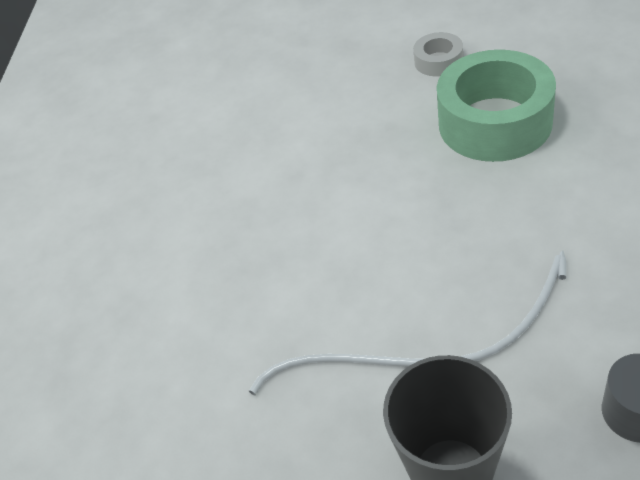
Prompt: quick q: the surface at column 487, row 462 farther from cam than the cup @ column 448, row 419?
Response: no

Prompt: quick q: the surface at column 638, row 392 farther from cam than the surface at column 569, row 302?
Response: no

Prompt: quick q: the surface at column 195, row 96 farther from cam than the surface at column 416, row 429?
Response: yes

